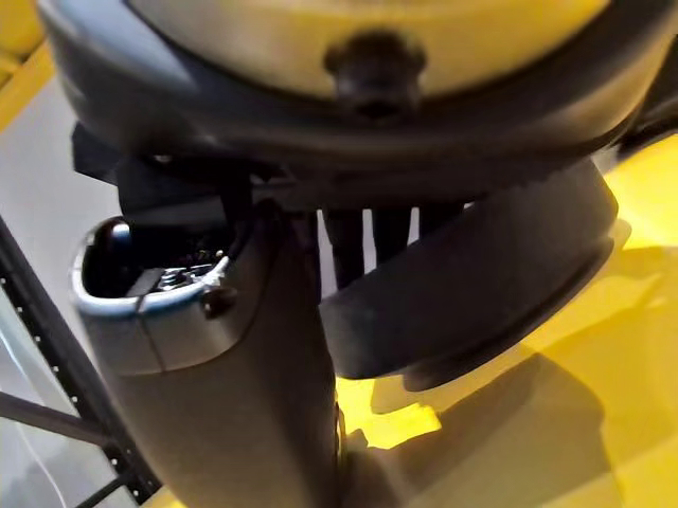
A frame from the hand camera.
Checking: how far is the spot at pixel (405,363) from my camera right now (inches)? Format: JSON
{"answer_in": 3.8}
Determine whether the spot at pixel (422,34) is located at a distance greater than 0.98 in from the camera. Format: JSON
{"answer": true}
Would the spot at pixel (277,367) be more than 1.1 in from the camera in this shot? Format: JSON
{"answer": true}
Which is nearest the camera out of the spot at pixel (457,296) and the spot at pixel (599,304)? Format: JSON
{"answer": "spot at pixel (457,296)"}
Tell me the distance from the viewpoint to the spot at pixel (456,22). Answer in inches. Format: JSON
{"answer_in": 1.8}
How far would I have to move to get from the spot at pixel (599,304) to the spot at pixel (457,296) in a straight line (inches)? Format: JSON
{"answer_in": 3.1}
